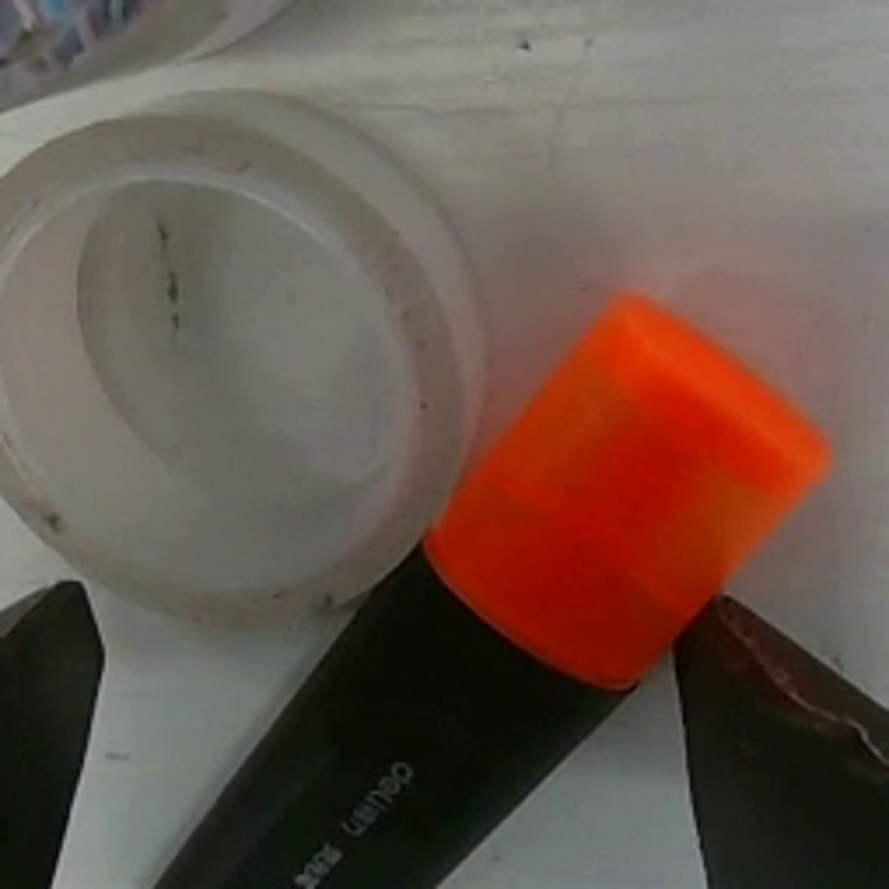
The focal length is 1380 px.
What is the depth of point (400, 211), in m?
0.135
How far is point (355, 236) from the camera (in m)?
0.133
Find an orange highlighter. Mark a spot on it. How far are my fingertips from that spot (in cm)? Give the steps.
Where the fingertips would meet: pixel (383, 628), depth: about 14.9 cm
Orange highlighter: pixel (656, 463), depth: about 12.8 cm
Forward = object depth - fingertip depth = 12.8 - 14.9 = -2.1 cm
Right of the fingertips: about 2.6 cm
Down from the fingertips: about -1.8 cm
Distance = sqrt(forward^2 + right^2 + down^2) = sqrt((-2.1)^2 + 2.6^2 + (-1.8)^2) = 3.8 cm
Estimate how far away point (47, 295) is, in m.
0.146
